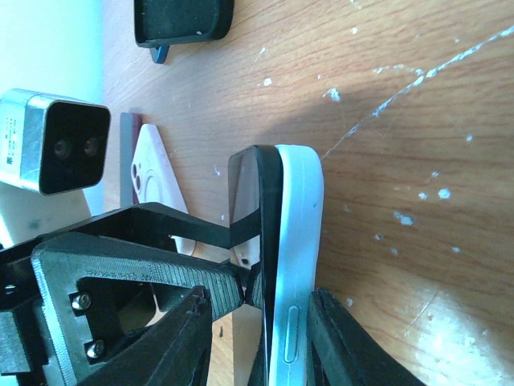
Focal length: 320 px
For the fingers to line up with the white phone case at pixel x=153, y=185, the hand should shift 99 mm to the left.
The camera sees the white phone case at pixel x=153, y=185 at a depth of 289 mm.
